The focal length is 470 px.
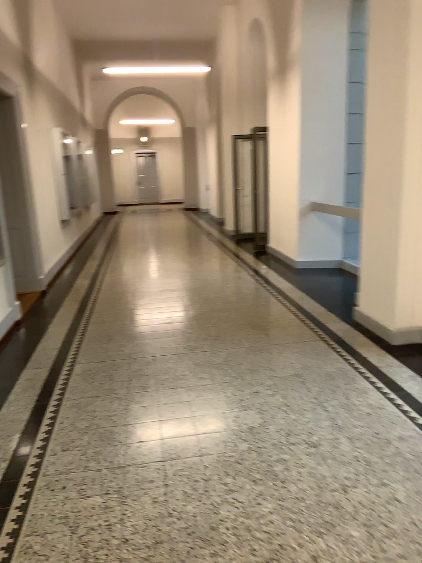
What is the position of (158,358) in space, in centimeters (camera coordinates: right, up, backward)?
(-42, -62, -371)

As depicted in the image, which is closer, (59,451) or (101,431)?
(59,451)

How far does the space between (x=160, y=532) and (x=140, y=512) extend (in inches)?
6.1

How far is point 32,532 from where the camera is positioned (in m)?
1.97

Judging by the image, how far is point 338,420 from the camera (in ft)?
8.92

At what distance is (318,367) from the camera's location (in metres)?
3.44

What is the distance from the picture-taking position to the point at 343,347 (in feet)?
12.5

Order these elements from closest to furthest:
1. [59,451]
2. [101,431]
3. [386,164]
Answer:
1. [59,451]
2. [101,431]
3. [386,164]

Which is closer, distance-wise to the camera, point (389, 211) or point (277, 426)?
point (277, 426)

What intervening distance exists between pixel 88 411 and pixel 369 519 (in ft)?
5.69

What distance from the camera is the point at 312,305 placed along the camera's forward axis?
16.2ft

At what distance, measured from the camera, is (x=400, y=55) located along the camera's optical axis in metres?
3.49

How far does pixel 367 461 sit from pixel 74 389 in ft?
6.36

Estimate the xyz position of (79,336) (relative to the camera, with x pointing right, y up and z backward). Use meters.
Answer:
(-1.20, -0.51, -4.25)

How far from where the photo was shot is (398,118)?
3.62 m

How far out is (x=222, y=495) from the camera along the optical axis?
214 cm

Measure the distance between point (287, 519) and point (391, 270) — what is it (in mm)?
2413

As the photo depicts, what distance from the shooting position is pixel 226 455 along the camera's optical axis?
2.43m

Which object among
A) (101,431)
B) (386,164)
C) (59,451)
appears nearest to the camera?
(59,451)

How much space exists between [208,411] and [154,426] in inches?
14.0

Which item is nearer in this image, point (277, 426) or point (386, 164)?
point (277, 426)

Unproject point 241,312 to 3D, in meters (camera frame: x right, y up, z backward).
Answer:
(0.31, -0.33, -4.81)

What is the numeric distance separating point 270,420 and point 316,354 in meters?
1.08
